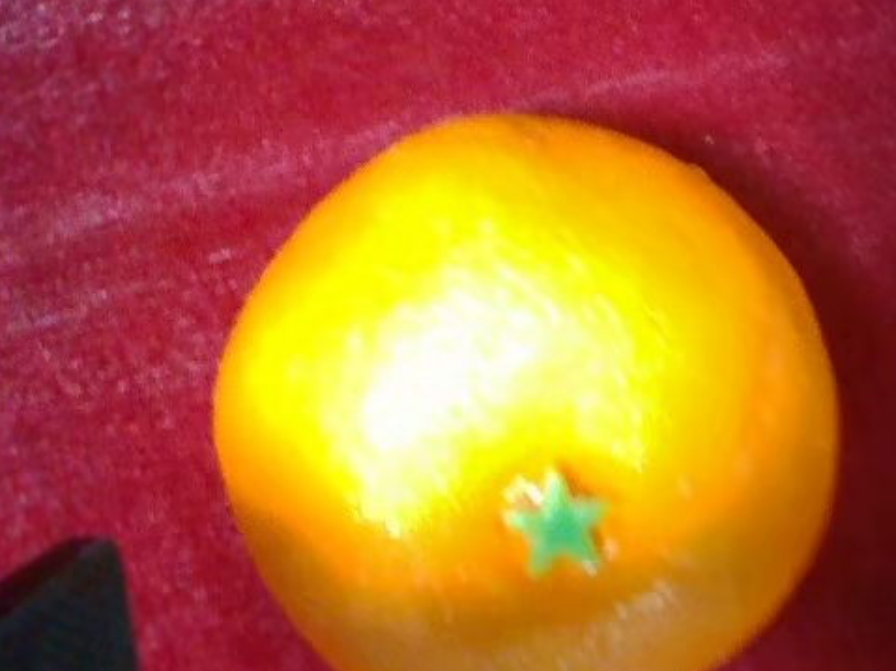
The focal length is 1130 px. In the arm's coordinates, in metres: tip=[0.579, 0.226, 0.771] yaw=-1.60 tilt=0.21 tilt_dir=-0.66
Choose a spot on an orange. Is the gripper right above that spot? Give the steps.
Orange: at (524, 389)
Going straight down, the gripper lands at: (593, 606)
Offset right in the picture ≈ -0.008 m
Offset up in the picture ≈ 0.026 m
Picture right, in the arm's axes = (cos(yaw), sin(yaw)) = (cos(-1.60), sin(-1.60)) = (-0.029, -1.000)
Picture up, in the arm's axes = (-sin(yaw), cos(yaw)) = (1.000, -0.029)
Move = offset right × picture right + offset up × picture up = -0.008 × (-0.029, -1.000) + 0.026 × (1.000, -0.029) = (0.026, 0.007) m
Goal = tip + move = (0.579, 0.226) + (0.026, 0.007) = (0.605, 0.233) m
Distance to move = √(0.026² + 0.007²) = 0.027 m
Lined up (within 0.02 m)? 0.027 ≥ 0.02, so no
